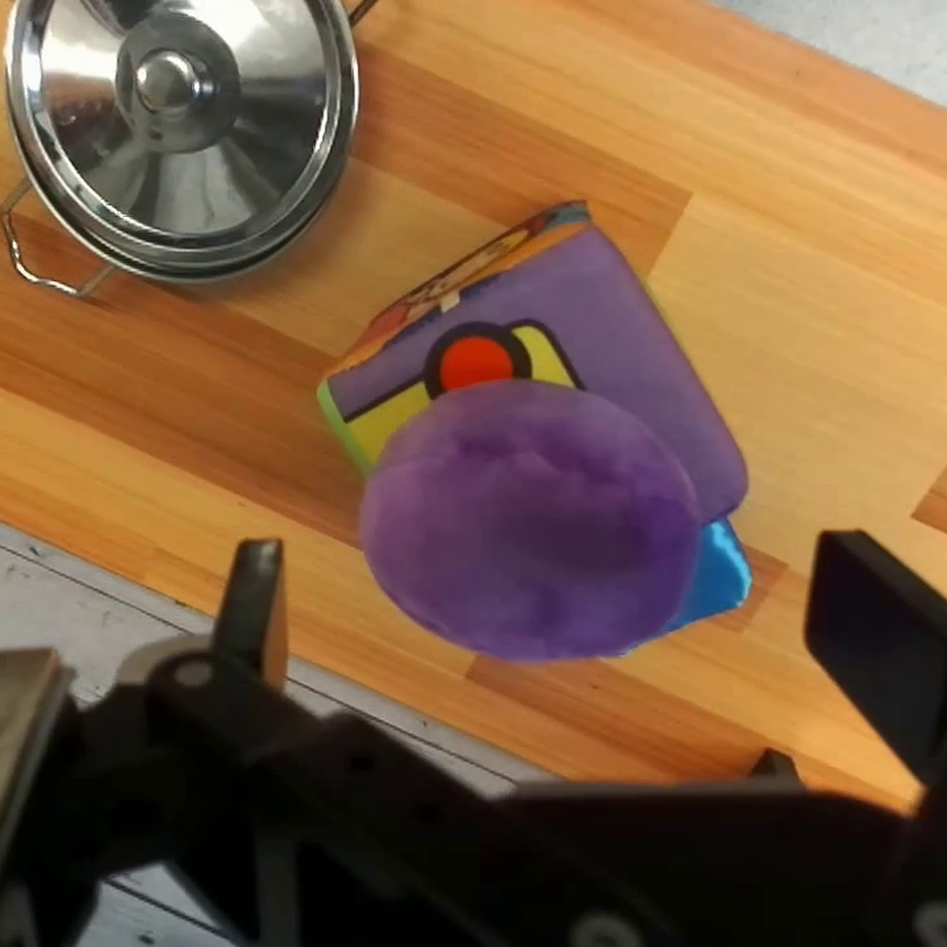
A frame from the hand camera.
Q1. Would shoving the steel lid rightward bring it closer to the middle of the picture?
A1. yes

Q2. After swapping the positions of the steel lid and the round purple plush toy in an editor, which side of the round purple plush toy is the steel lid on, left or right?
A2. right

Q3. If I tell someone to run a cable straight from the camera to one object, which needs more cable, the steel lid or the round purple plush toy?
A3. the steel lid

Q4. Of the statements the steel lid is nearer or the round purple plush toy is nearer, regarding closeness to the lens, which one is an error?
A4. the steel lid is nearer

